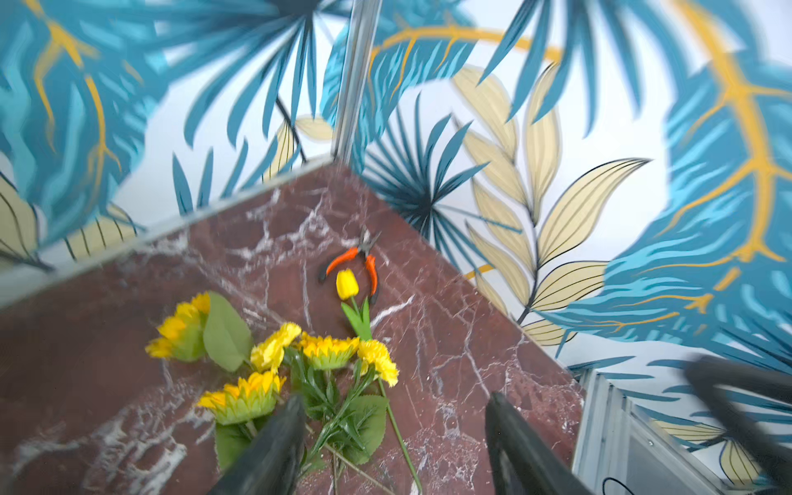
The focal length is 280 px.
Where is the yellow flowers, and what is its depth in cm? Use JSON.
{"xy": [330, 350], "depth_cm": 37.2}
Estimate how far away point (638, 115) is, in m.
0.351
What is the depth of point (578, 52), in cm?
35.9
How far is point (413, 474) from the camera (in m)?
0.378
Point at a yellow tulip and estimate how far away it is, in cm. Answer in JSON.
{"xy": [346, 284], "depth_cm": 46.5}
